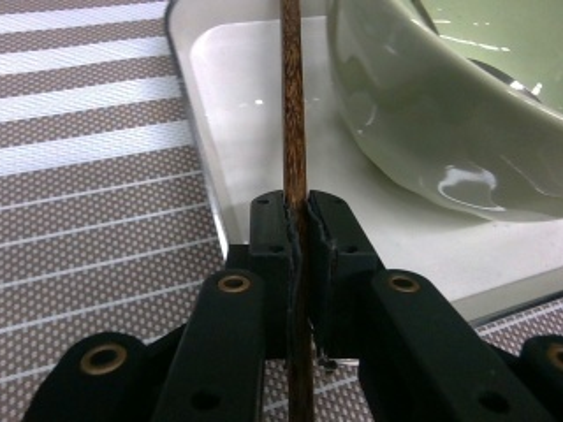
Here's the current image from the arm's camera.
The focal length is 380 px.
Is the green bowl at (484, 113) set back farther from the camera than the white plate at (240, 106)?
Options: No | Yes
No
